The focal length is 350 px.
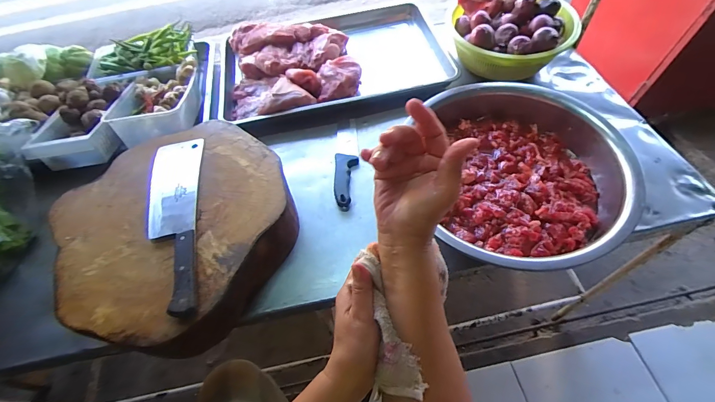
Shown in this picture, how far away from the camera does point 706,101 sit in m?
1.469

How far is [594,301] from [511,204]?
0.972 metres

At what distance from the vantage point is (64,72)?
0.882 meters

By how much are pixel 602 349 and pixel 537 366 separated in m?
0.224

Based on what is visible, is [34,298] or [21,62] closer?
[34,298]

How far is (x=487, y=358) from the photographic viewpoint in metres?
1.173

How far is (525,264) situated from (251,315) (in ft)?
1.440

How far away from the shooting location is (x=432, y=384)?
329 millimetres

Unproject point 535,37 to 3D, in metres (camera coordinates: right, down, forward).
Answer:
(0.376, -0.346, 0.739)

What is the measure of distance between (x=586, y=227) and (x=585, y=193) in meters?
0.072

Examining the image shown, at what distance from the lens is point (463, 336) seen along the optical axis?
48.53 inches

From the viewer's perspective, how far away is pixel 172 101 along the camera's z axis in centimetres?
75.4

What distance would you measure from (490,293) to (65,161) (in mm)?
1315

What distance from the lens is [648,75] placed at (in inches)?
53.75

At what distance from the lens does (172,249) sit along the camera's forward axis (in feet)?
1.815

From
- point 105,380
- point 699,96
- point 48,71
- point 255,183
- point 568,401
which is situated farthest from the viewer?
point 699,96

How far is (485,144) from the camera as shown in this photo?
65.3cm

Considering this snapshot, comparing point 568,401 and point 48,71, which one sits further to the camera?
point 568,401

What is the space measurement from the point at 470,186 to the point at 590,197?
202mm

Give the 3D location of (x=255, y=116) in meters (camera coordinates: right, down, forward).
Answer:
(-0.237, -0.196, 0.812)

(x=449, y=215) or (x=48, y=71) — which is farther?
(x=48, y=71)

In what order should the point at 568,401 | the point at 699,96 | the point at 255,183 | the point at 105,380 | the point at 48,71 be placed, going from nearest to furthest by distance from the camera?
the point at 255,183 < the point at 48,71 < the point at 568,401 < the point at 105,380 < the point at 699,96

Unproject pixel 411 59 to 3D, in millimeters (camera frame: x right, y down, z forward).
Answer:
(219, -572, 1411)
